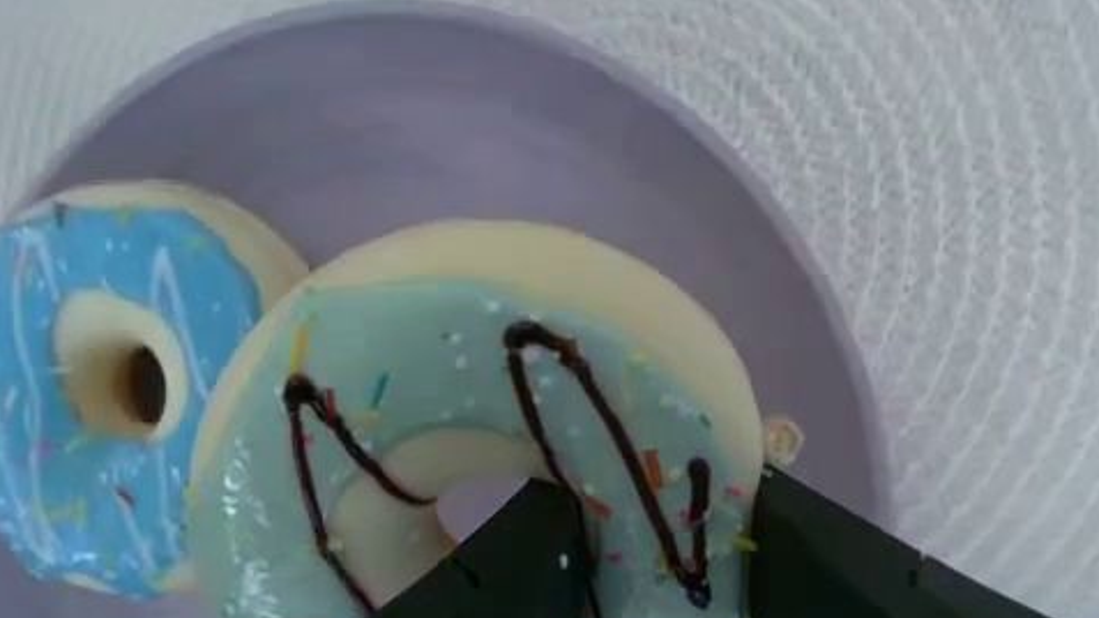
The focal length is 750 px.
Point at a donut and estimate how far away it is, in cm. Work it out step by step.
Pixel: (95, 321)
Opposite edges: (20, 559), (165, 182)
Size in the image = √((165 - 20)² + (559 - 182)²) = 404 px
Real size ≈ 7.5 cm
Distance = focal length × real size / size in the image = 750 × 7.5 / 404 = 13.9 cm
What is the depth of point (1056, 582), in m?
0.13
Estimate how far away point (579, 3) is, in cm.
15.5
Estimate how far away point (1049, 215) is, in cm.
13.4
